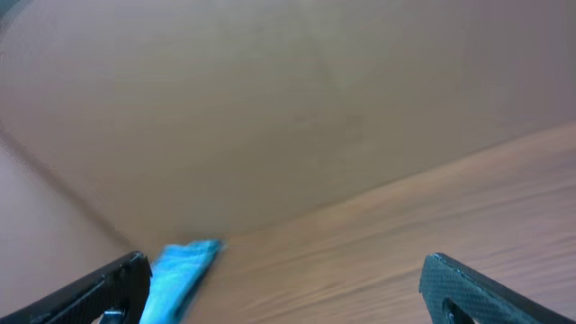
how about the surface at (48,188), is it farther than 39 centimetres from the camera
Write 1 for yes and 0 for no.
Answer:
1
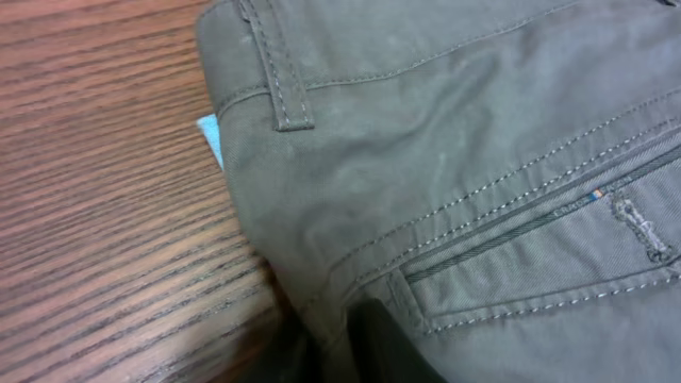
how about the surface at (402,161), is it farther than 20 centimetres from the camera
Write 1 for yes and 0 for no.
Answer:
0
